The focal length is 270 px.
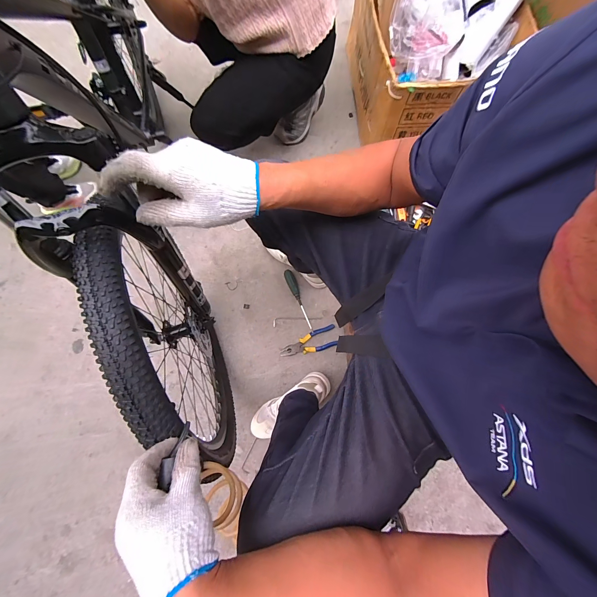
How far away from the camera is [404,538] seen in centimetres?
30.4

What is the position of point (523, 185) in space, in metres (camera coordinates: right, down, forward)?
(0.164, -0.082, 0.197)

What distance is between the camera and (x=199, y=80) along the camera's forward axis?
3.845 ft

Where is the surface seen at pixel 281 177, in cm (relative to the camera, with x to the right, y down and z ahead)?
(-2.0, -14.6, 32.7)

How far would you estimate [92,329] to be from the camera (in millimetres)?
313

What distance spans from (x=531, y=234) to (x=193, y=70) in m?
1.466

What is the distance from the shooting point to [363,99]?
3.298ft

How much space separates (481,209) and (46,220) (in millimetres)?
445

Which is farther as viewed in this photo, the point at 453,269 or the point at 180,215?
the point at 180,215

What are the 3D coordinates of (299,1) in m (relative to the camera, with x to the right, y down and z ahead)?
(0.003, -0.717, 0.654)

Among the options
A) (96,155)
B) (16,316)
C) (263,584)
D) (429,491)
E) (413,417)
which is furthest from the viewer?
(16,316)

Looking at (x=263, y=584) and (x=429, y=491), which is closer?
(x=263, y=584)

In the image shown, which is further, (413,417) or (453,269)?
(413,417)

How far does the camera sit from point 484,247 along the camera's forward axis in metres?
0.232

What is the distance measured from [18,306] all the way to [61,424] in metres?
0.434

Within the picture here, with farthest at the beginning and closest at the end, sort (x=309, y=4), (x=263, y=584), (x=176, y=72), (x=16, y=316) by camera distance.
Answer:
(x=176, y=72)
(x=16, y=316)
(x=309, y=4)
(x=263, y=584)

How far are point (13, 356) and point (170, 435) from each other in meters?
0.949

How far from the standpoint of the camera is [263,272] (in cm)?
94.6

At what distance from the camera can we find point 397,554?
0.951 feet

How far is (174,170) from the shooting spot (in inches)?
10.62

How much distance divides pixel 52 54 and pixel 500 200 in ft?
5.308

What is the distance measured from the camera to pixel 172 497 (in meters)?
0.280

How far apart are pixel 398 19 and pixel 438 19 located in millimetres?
125
